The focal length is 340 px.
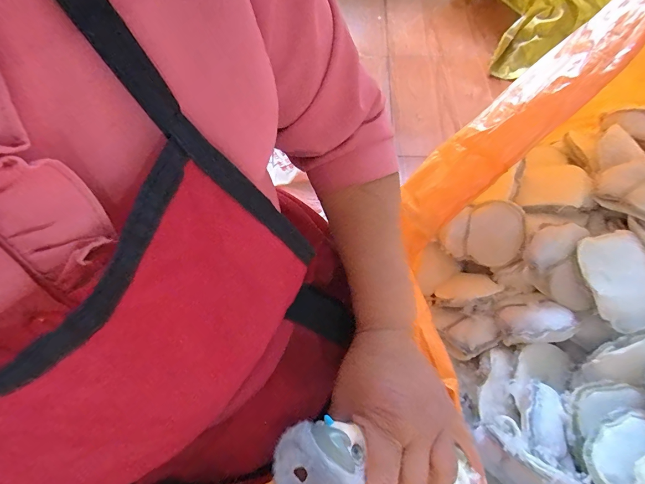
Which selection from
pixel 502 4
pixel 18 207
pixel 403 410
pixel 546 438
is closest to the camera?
pixel 18 207

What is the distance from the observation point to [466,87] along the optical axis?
132.3cm

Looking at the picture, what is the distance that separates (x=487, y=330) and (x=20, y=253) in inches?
28.38

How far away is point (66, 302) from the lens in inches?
5.65

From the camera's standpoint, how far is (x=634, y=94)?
769 mm

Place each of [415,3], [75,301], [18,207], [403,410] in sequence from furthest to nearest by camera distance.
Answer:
[415,3] > [403,410] > [75,301] > [18,207]

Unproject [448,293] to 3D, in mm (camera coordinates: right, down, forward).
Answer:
(265, 108, 725)

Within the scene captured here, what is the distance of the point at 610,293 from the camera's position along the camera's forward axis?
1.899ft

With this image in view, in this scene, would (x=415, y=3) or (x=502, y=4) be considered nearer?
(x=502, y=4)

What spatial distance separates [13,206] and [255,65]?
0.394ft

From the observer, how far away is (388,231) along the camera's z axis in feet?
1.015

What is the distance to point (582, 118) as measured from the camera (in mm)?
880

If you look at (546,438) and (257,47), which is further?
(546,438)

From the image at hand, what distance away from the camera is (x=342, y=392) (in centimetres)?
29.0

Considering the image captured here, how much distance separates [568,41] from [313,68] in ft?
1.937

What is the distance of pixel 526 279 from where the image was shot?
2.256 ft

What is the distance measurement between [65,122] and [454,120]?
1.220 metres

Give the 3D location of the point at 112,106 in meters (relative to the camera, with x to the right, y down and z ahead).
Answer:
(-0.082, -0.053, 0.135)

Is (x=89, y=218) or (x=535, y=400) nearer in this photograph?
(x=89, y=218)

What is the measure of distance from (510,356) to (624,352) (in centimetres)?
16.4

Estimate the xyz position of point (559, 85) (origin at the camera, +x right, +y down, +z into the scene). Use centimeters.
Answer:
(37.6, -24.9, 54.5)

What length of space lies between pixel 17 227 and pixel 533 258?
75.3 centimetres

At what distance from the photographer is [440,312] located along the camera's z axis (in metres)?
0.736
